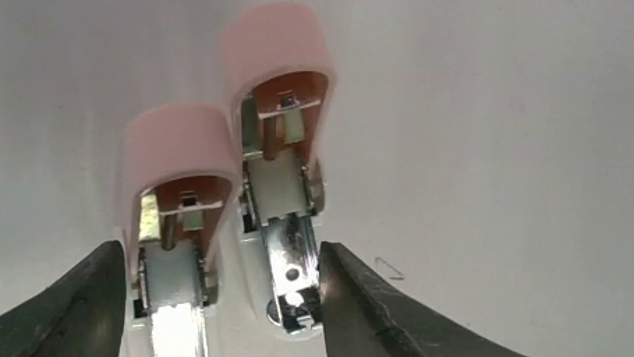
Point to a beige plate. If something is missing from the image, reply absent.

absent

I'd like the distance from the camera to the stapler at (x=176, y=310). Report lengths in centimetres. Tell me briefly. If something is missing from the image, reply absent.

Approximately 16.6 cm.

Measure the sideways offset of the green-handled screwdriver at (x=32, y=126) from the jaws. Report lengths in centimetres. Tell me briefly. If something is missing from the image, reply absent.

absent

